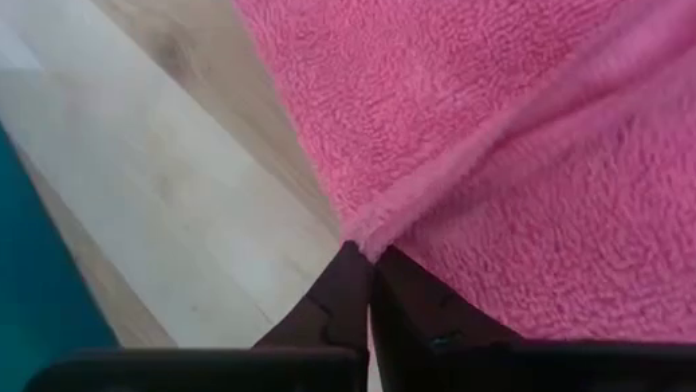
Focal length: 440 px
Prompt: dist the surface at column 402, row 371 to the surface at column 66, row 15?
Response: Around 228 millimetres

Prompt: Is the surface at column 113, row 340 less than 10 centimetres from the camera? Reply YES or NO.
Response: NO

